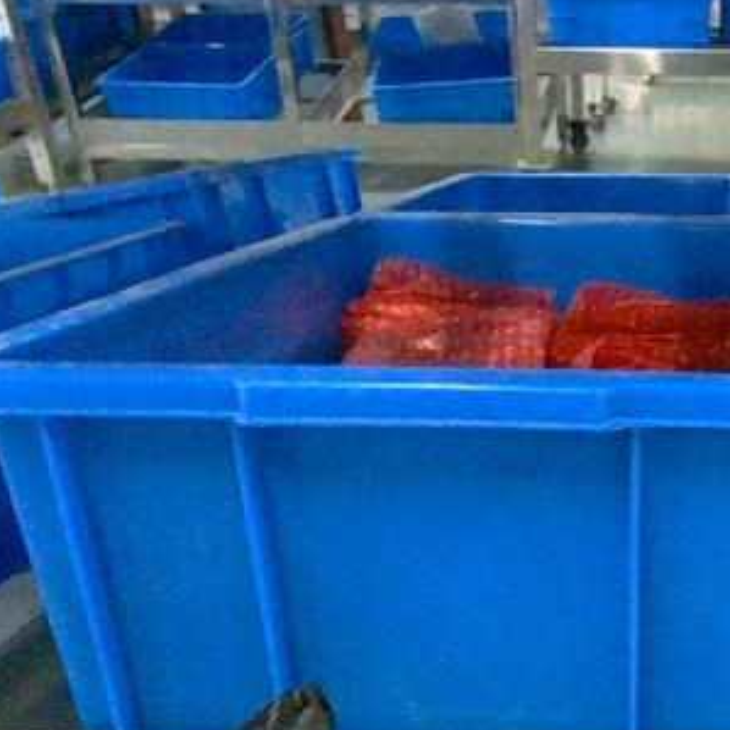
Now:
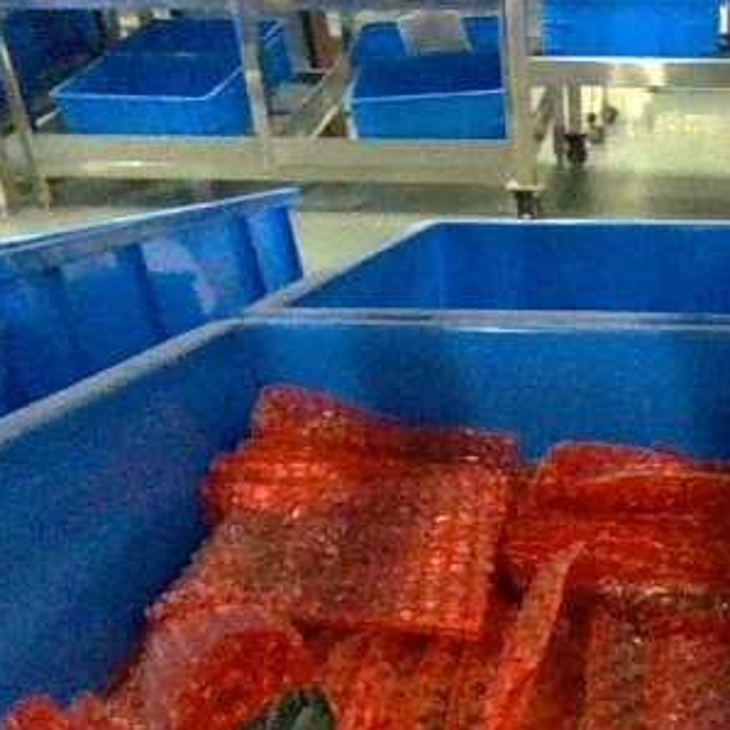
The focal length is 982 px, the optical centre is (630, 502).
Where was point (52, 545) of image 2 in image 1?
[277, 324]
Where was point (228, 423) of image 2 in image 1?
[355, 282]
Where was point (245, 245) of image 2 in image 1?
[325, 188]
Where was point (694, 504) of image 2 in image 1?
[676, 325]
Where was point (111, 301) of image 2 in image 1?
[243, 216]
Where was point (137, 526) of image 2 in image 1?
[312, 331]
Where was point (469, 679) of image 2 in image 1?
hidden
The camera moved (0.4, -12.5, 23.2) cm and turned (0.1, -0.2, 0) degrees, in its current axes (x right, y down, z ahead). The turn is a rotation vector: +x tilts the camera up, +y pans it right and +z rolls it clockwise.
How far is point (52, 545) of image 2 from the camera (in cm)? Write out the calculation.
Same point in image 1: (277, 324)
Lens distortion: small
Corrected for the turn = (277, 324) rotated by (-0.1, 0.2, 0) degrees = (281, 326)
Shift in x = 281 - 52 = 229 px
Pixels from centre = 281 - 630 = -349 px
Depth = (focal length * move right - pixels from centre * move ahead) / shift = (982 * 0.4 - (-349) * 23.2) / 229 = (392.8 - (-8096.8)) / 229 = 8489.6 / 229 = 37.1 cm
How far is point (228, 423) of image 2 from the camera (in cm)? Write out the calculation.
Same point in image 1: (355, 282)
Lens distortion: small
Corrected for the turn = (355, 282) rotated by (-0.1, 0.2, 0) degrees = (359, 284)
Shift in y = 284 - 423 = -139 px
Pixels from centre = 284 - 502 = -218 px
Depth = (focal length * move down - pixels from centre * move ahead) / shift = (982 * (-12.5) - (-218) * 23.2) / (-139) = (-12275 - (-5057.6)) / (-139) = -7217.4 / (-139) = 51.9 cm
